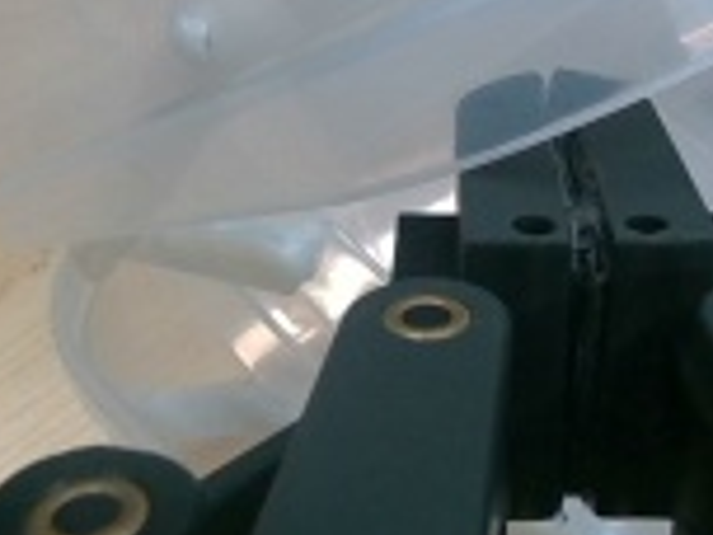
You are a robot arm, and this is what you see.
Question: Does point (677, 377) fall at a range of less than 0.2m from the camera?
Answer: Yes.

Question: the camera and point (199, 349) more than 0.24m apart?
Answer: Yes.

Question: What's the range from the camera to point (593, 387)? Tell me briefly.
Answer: Approximately 0.089m.

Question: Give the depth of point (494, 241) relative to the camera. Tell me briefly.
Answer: The depth is 0.085m.

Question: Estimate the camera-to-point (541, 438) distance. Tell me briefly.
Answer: 0.087m from the camera.

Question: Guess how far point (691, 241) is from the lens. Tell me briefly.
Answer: 0.081m or so.

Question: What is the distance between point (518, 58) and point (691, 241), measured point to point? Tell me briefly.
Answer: Around 0.026m.

